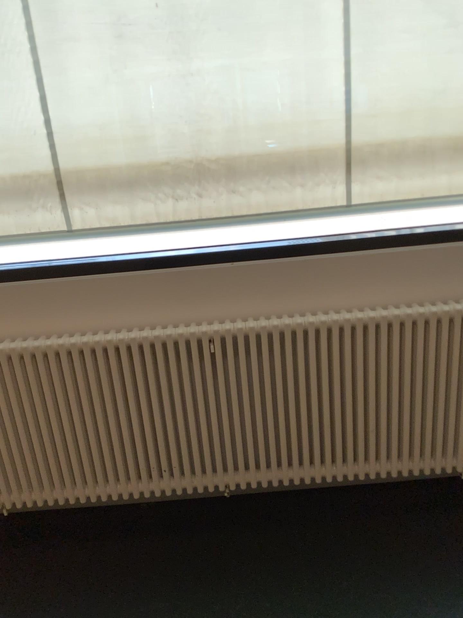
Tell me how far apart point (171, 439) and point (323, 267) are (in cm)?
94

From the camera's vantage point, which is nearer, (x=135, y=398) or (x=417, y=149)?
(x=135, y=398)

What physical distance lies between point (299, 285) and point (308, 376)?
36 centimetres

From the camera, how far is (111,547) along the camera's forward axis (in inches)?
80.7

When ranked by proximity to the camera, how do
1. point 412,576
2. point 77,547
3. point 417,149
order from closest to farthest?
1. point 412,576
2. point 77,547
3. point 417,149

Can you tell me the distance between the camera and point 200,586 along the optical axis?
6.07ft

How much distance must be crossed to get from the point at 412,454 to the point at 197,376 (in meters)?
0.94

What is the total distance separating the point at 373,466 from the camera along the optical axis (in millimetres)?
2119

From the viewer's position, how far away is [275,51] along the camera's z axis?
77.6 inches

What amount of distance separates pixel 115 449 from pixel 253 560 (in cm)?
70

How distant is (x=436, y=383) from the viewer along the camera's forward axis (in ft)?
6.57

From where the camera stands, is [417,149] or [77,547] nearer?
[77,547]

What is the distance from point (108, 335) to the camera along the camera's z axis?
1.94 metres

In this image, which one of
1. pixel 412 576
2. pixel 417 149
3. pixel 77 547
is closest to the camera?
pixel 412 576

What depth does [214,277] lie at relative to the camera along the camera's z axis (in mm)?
1990

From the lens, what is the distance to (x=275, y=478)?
2.14 metres

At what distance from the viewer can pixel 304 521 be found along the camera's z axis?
2102mm

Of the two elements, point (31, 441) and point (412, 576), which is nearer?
point (412, 576)

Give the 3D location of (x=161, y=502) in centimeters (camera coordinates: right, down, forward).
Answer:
(-31, 89, 226)

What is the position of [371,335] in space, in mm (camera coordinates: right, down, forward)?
(538, 127, 1946)

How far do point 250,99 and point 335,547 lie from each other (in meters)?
1.77

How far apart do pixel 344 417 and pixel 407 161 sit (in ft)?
10.2

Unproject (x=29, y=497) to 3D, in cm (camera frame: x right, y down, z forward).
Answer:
(-86, 84, 219)
